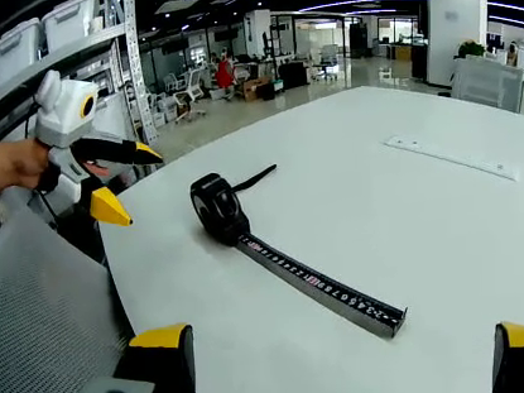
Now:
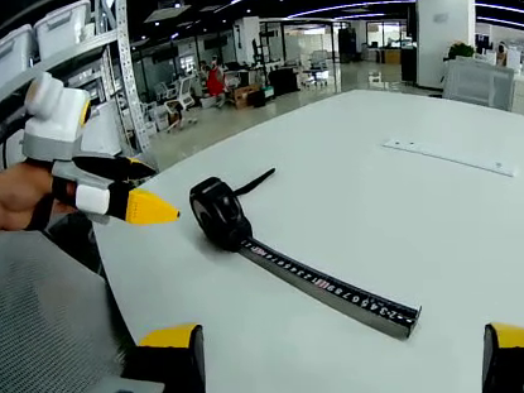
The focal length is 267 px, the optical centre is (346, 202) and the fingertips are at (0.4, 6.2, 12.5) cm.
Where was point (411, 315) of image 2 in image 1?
[397, 315]
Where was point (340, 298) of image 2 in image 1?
[329, 296]
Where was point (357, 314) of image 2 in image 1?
[346, 312]
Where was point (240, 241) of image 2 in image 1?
[237, 236]
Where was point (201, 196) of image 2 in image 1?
[201, 192]
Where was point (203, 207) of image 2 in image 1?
[203, 203]
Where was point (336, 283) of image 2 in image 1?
[326, 281]
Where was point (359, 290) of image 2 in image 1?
[347, 288]
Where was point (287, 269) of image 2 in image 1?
[280, 265]
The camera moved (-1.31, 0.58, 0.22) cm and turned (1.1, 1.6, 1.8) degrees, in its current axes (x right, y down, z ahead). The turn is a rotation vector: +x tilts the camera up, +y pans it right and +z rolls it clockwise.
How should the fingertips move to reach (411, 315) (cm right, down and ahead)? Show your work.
Match in image 1: (397, 315)
Lens distortion: too large to triangulate
Depth by eye ≈ 22.3 cm
Right of the camera ≈ 6.0 cm
Down from the camera ≈ 10.3 cm
From the fingertips = (right, down, depth) − fingertips = (6.0, 10.3, 22.3) − (0.4, 6.2, 12.5) = (5.6, 4.1, 9.8) cm
Would closing now pinch that exact spot? no
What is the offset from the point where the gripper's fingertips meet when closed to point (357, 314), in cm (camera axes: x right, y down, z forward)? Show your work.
Match in image 1: (346, 312)
Lens distortion: small
Corrected for the turn = (346, 312) rotated by (-1.1, -1.6, -1.8) degrees = (342, 318)
Parallax in x = 342 − 357 = -15 px
Pixels from centre = 342 − 346 = -4 px
Depth = (focal length × move right − pixels from centre × move ahead) ÷ parallax = (267 × (-1.31) − (-4) × 0.22) ÷ (-15) = (-349.77 − (-0.88)) ÷ (-15) = -348.89 ÷ (-15) = 23.3 cm
Right of the camera ≈ 1.1 cm
Down from the camera ≈ 10.3 cm
From the fingertips = (right, down, depth) − fingertips = (1.1, 10.3, 23.3) − (0.4, 6.2, 12.5) = (0.7, 4.1, 10.8) cm
Would closing now pinch that exact spot? no
